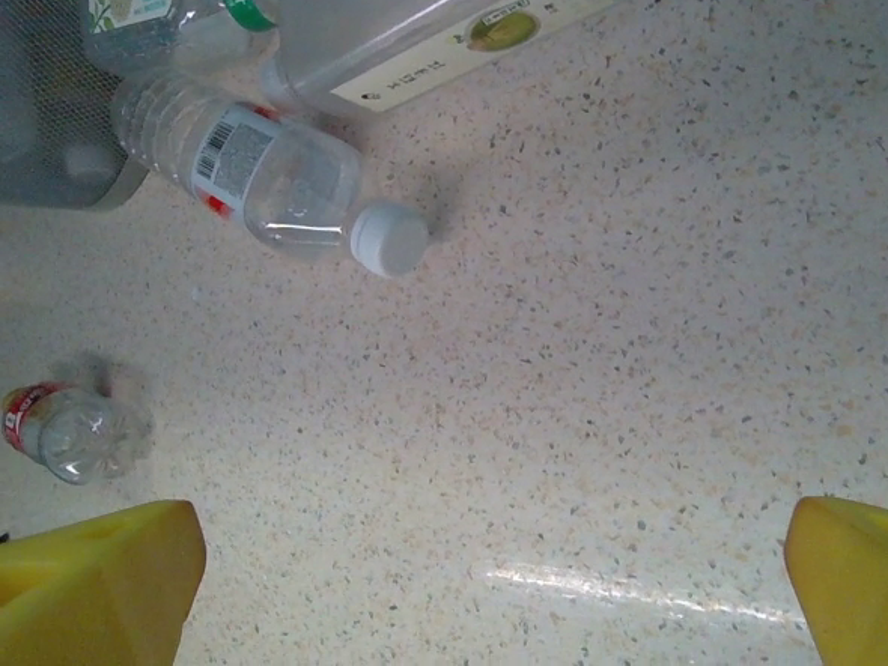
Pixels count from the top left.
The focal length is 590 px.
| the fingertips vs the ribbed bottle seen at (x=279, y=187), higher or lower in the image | Lower. |
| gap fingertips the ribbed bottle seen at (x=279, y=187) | 0.212 metres. |
